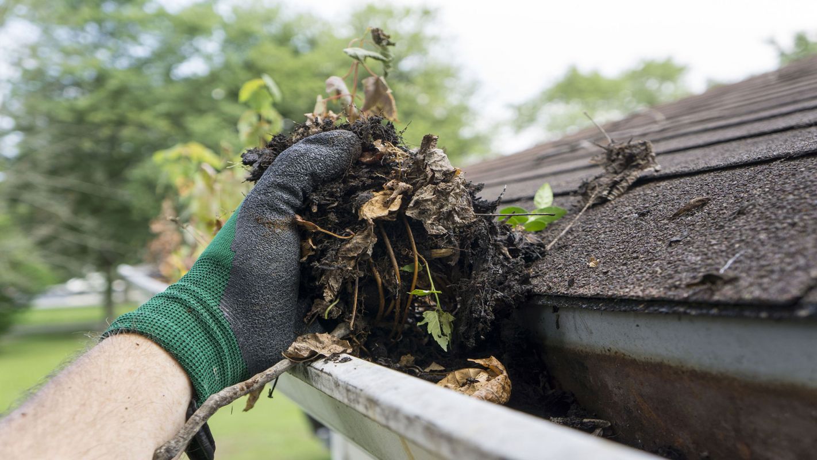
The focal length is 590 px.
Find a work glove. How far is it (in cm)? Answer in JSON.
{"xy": [245, 275], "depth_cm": 36.2}
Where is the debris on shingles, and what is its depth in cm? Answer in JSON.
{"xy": [613, 174], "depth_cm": 48.7}
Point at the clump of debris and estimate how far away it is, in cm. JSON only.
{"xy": [416, 263], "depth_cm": 35.7}
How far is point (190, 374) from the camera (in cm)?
33.6
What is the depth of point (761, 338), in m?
0.236
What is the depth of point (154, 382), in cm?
32.3
